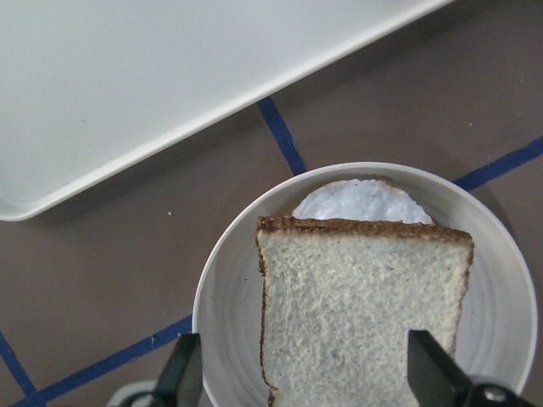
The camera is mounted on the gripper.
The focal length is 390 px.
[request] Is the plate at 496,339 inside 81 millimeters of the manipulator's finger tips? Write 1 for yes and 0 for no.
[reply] 0
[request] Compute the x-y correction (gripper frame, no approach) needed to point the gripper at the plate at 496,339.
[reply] right: 124 millimeters / down: 34 millimeters
